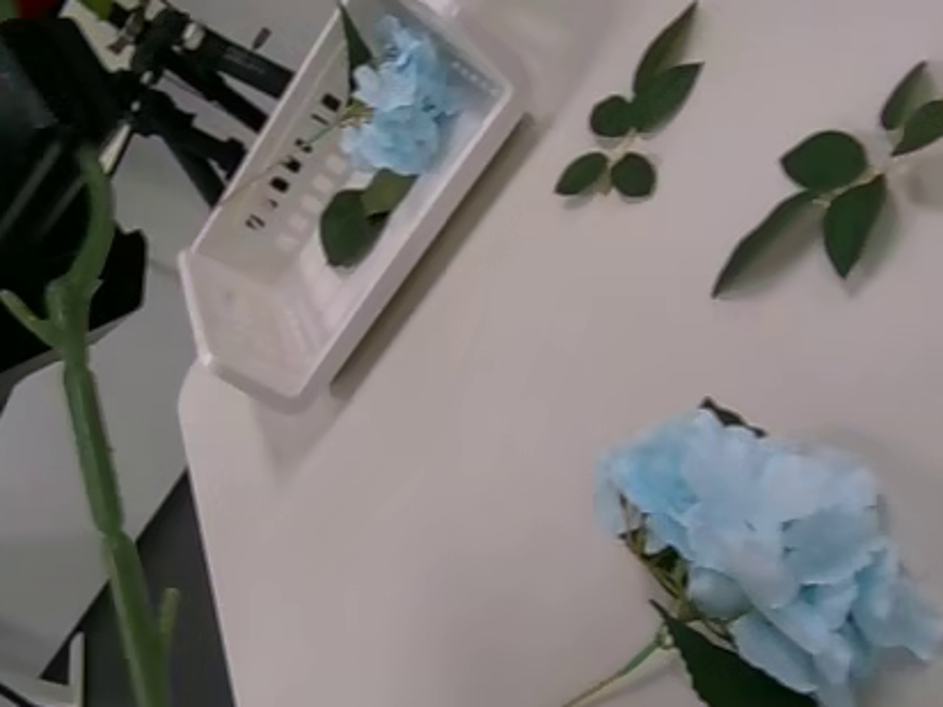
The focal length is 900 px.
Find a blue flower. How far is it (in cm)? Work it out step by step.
Position in the image: (804, 566)
Edges: (665, 424), (891, 651)
Span in pixels = sqrt((891 - 665)^2 + (651 - 424)^2) = 320 px
Real span: about 13.4 cm
Distance = focal length * real span / span in pixels = 900 * 13.4 / 320 = 37.7 cm
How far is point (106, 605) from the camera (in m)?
3.315
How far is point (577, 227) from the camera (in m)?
0.649
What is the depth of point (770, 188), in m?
0.519
